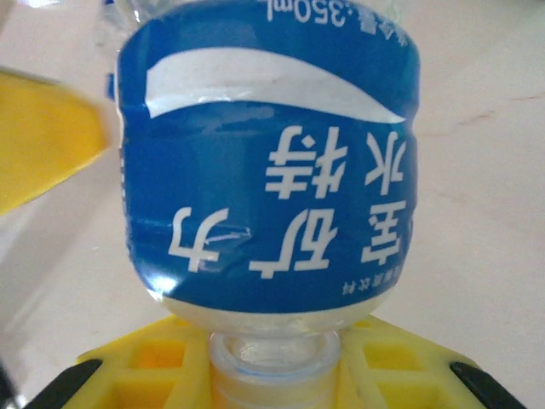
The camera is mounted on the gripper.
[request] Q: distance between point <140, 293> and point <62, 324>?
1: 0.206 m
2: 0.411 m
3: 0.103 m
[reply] 3: 0.103 m
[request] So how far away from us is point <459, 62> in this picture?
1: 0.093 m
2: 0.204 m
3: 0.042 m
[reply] 2: 0.204 m
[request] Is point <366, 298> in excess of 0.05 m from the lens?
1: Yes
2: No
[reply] 1: Yes
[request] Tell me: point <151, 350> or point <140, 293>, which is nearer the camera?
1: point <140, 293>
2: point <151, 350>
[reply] 2: point <151, 350>
